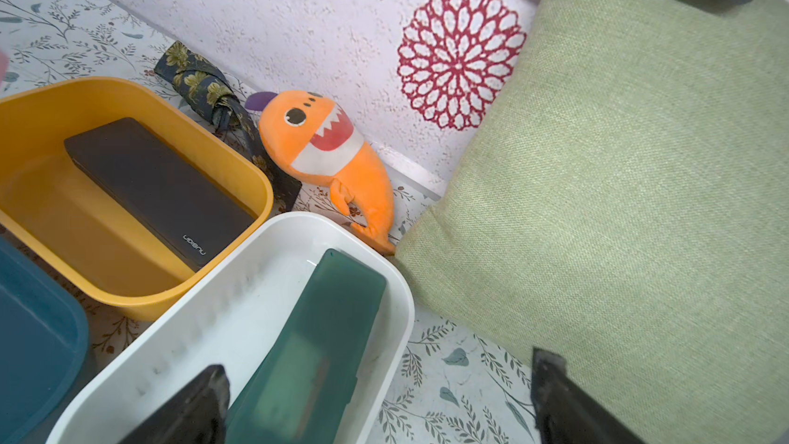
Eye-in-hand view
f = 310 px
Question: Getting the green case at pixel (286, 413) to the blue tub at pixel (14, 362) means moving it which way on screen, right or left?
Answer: Left

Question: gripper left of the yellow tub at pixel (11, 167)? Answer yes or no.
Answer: No

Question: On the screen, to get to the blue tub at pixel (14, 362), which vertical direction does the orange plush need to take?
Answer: Down

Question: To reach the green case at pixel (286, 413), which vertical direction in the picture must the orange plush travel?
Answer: Down

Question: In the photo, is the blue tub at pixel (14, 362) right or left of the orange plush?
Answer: Left

